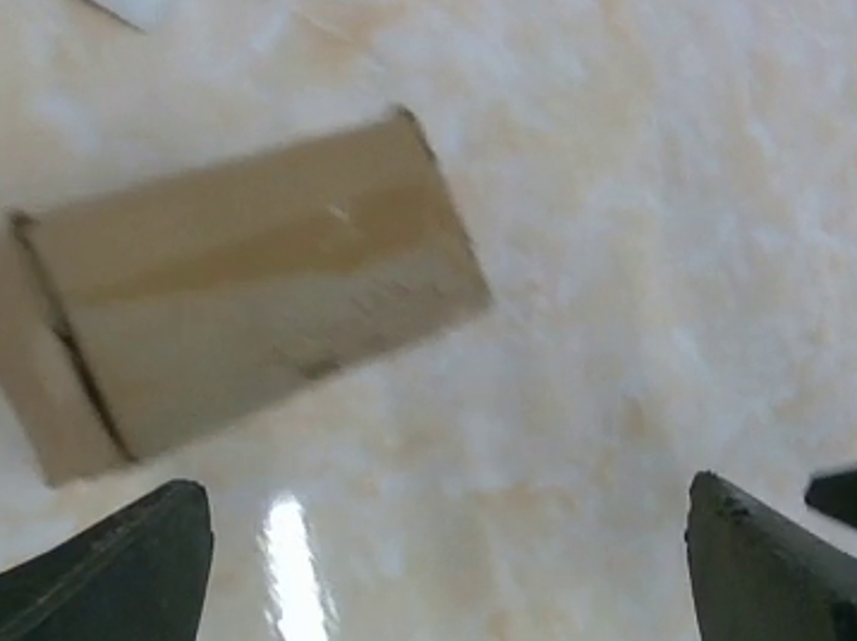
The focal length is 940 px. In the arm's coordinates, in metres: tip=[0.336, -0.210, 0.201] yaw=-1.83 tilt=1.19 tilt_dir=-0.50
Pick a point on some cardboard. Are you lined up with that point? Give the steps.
Cardboard: pixel (147, 314)
Going straight down, the gripper lands at: (159, 562)
Gap right in the picture ≈ -0.032 m
Gap up in the picture ≈ 0.050 m
Picture right, in the arm's axes = (cos(yaw), sin(yaw)) = (cos(-1.83), sin(-1.83)) = (-0.256, -0.967)
Picture up, in the arm's axes = (-sin(yaw), cos(yaw)) = (0.967, -0.256)
Move = gap right × picture right + gap up × picture up = -0.032 × (-0.256, -0.967) + 0.050 × (0.967, -0.256) = (0.057, 0.018) m
New position = tip + move = (0.336, -0.210) + (0.057, 0.018) = (0.393, -0.192) m
Length of the move = √(0.057² + 0.018²) = 0.060 m
Lined up (within 0.02 m)? 0.060 ≥ 0.02, so no
